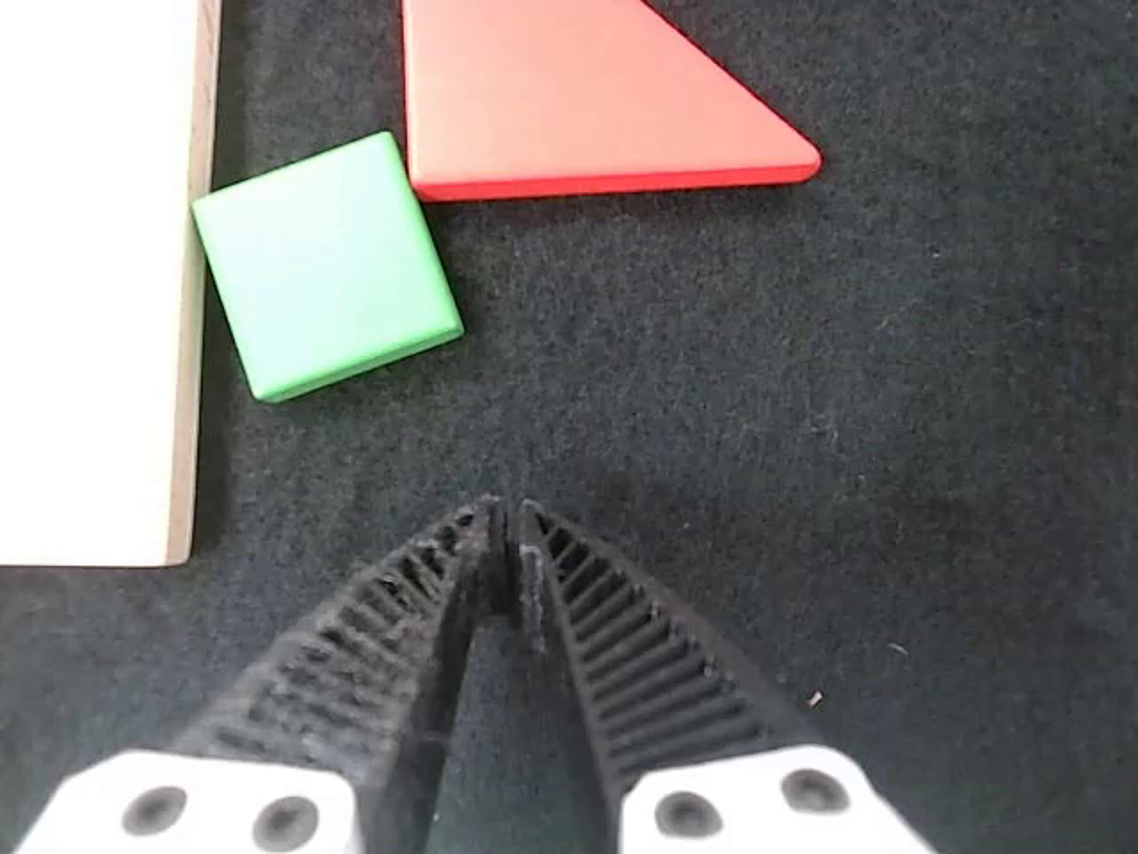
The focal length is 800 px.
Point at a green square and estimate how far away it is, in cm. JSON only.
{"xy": [324, 262], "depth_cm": 14.3}
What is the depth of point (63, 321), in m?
0.142
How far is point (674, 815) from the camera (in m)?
0.075
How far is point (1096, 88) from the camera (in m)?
0.157
